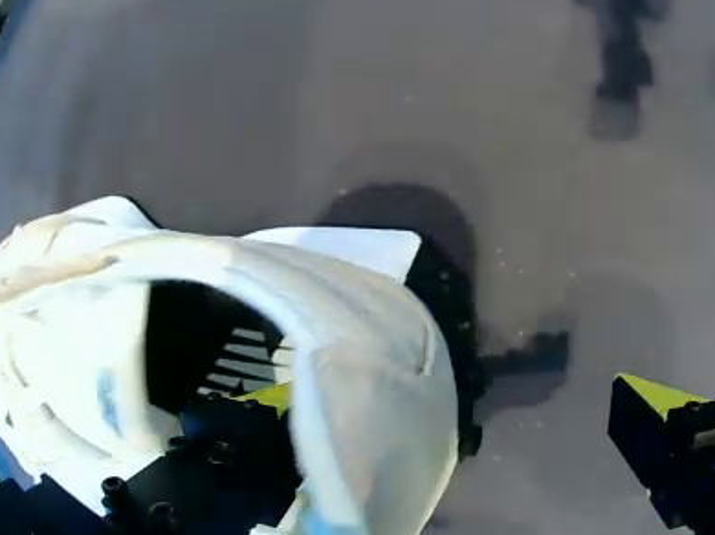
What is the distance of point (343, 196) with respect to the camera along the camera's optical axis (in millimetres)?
162

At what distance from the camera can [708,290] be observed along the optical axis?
14.0 cm

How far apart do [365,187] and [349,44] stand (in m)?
0.068

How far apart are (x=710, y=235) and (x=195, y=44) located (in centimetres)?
29.1

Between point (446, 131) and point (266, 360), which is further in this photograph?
point (446, 131)

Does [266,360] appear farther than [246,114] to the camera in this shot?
No

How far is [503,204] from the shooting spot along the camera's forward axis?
0.502 feet

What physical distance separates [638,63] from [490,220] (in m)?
0.117

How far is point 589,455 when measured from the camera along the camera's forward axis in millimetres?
158

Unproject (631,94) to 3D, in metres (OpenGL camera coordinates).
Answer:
(0.127, 0.085, -0.137)

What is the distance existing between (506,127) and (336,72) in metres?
0.080

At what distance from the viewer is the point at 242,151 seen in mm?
167

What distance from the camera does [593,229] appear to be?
148 mm

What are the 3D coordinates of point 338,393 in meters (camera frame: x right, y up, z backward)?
(-0.004, -0.022, -0.067)

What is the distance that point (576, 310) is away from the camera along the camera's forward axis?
152mm

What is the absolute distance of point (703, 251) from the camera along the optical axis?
13.9 centimetres

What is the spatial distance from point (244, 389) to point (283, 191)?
8.3 cm

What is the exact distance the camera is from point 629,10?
0.131 meters

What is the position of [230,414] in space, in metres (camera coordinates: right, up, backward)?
(-0.031, -0.033, -0.081)

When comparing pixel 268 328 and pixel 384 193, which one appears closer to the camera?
pixel 268 328

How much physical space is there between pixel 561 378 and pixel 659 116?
141 mm
